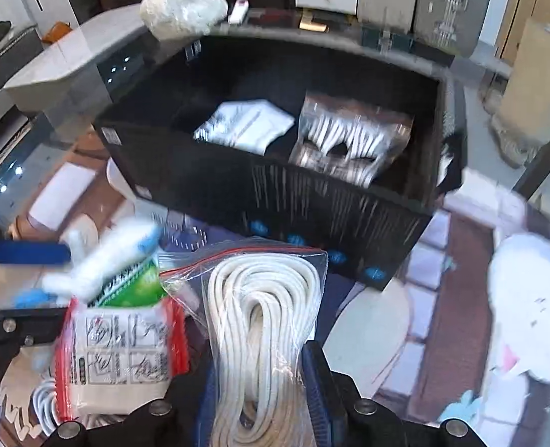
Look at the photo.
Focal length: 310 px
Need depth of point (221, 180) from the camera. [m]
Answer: About 0.140 m.
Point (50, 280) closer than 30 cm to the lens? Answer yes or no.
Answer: yes
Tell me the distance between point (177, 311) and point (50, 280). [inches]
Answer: Best guess: 3.1 in.
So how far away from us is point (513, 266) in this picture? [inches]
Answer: Looks like 6.4 in.
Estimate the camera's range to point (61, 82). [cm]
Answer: Roughly 60.5 cm from the viewpoint.
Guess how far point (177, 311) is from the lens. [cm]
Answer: It's roughly 13.6 cm from the lens.
